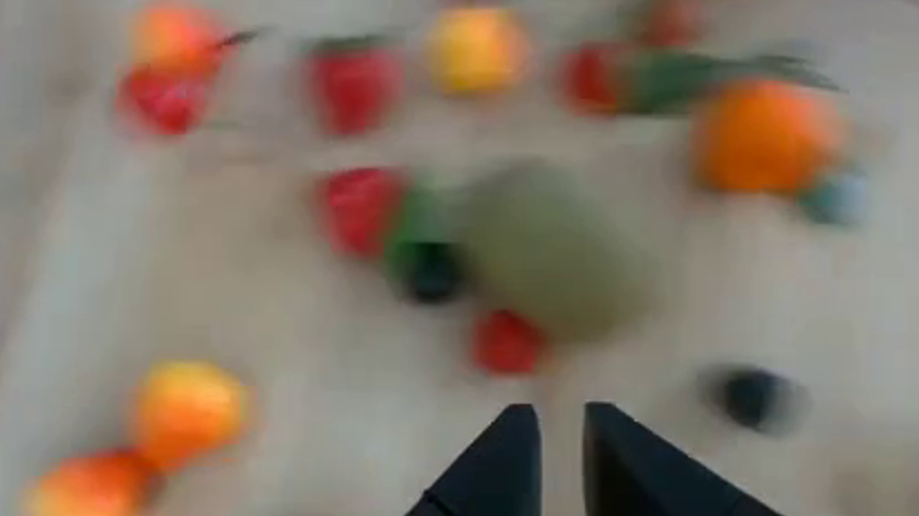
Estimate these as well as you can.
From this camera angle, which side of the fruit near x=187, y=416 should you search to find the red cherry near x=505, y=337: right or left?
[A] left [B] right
[B]
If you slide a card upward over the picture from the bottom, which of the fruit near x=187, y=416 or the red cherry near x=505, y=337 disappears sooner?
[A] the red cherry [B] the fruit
[B]
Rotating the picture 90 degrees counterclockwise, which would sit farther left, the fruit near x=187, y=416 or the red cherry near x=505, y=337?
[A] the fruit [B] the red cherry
[B]
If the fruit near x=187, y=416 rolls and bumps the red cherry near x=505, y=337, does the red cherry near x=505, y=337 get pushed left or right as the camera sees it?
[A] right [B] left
[A]
